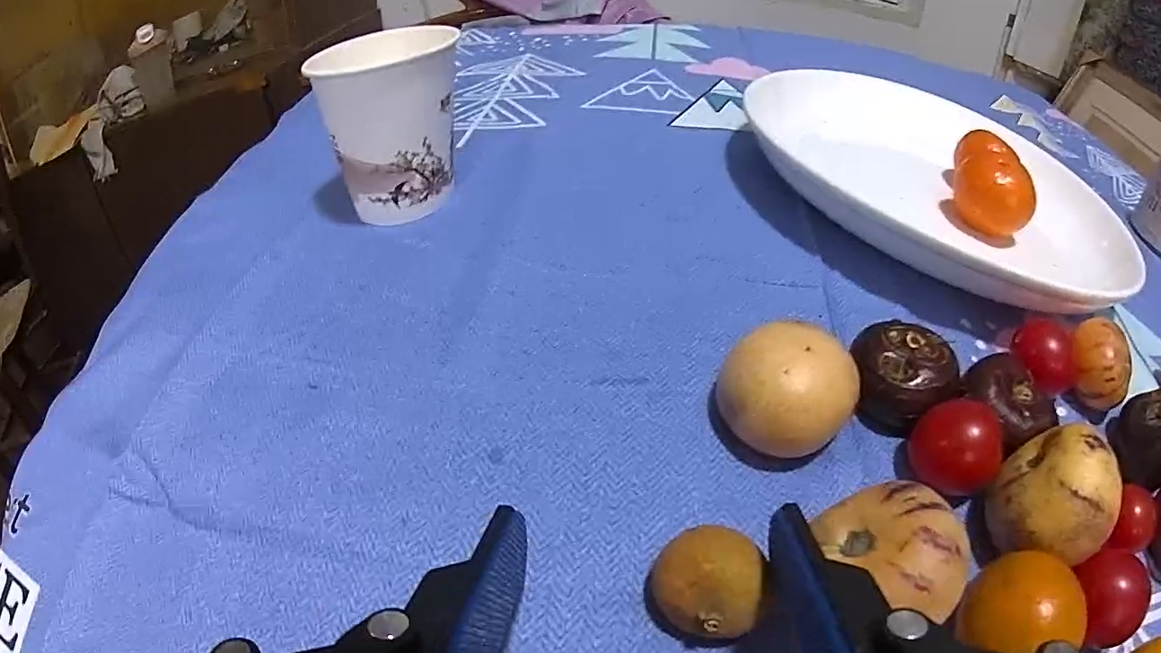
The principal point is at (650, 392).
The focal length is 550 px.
how far is the paper cup from the camera along each axis (x right, y down, z forward)? give three numbers in meters. -> [-0.109, -0.109, 0.196]
